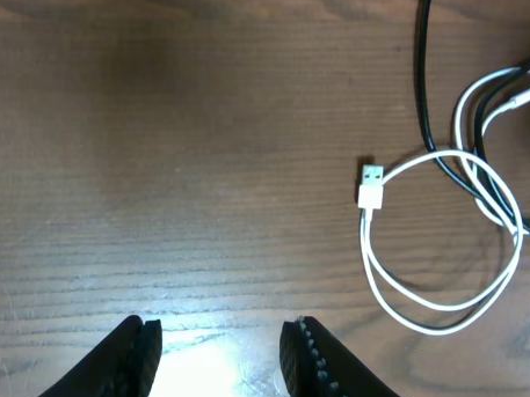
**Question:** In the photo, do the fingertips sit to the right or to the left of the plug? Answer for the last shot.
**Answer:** left

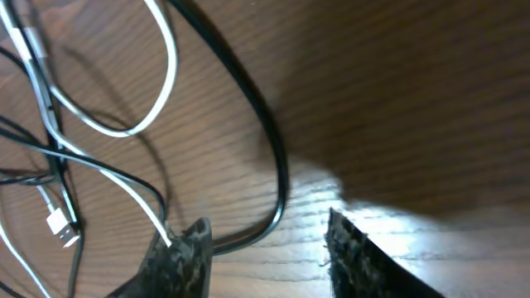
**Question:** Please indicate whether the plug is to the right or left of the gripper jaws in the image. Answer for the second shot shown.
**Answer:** left

